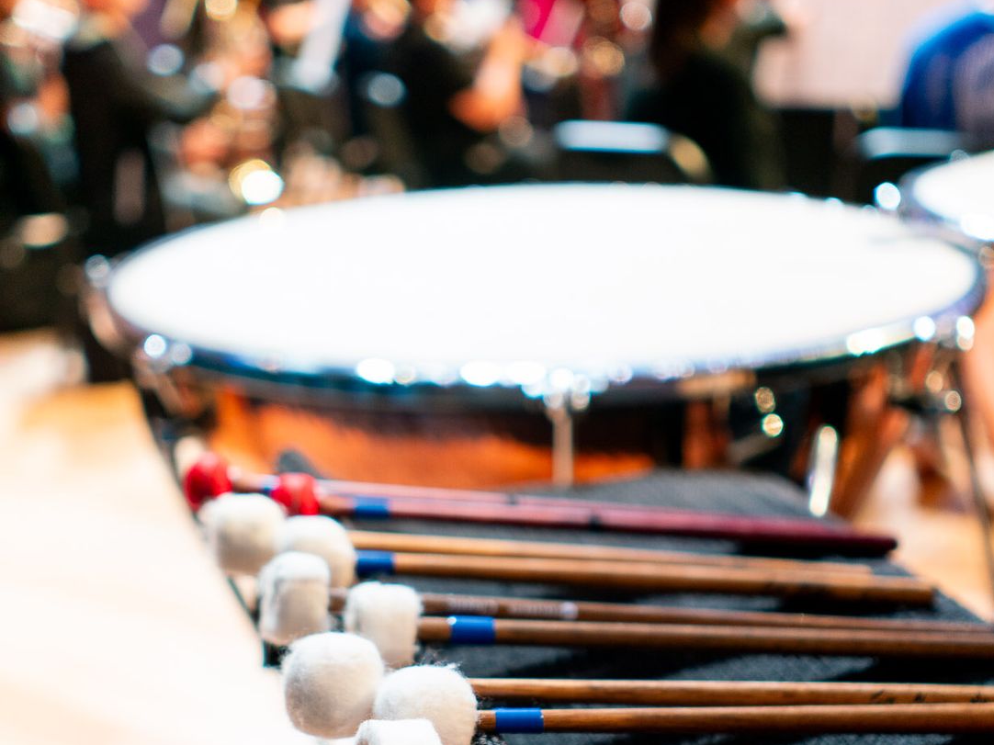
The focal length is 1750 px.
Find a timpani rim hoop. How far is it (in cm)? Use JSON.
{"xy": [533, 276], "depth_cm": 153.7}
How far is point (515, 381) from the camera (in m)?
1.249
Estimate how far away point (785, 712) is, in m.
1.050
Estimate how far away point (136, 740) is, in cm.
201.4
